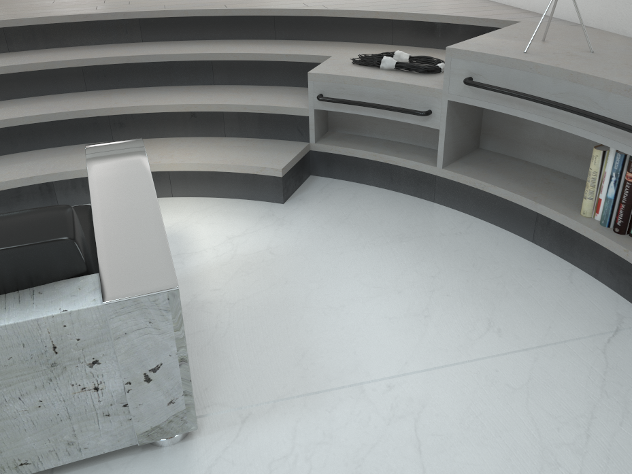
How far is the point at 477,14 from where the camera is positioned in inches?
120

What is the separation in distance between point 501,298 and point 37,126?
227 cm

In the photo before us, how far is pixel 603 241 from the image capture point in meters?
2.10

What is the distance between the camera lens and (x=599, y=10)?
263 centimetres

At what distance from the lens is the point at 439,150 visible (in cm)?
261

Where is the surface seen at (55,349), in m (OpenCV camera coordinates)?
(-0.53, 0.23, 1.23)

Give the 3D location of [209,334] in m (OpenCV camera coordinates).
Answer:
(-0.34, 0.31, 1.94)

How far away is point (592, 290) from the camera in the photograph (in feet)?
6.92

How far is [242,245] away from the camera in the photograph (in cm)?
243

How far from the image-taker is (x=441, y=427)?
159 cm

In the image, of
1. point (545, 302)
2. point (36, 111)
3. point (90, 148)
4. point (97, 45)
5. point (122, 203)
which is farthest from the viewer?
point (97, 45)

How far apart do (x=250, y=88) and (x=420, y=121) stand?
1034mm

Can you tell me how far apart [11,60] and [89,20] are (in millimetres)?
497

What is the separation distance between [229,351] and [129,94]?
1.83m

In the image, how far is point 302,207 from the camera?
2.72m

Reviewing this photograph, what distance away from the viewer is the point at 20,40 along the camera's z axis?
331cm

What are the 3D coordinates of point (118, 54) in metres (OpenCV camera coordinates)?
(-1.06, -0.98, 3.20)

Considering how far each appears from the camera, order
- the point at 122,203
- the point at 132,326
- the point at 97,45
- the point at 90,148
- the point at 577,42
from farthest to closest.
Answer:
the point at 97,45
the point at 577,42
the point at 90,148
the point at 122,203
the point at 132,326

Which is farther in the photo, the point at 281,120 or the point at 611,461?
the point at 281,120

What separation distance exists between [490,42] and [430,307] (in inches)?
45.5

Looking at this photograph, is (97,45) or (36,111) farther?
(97,45)

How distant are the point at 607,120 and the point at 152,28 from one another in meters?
2.56
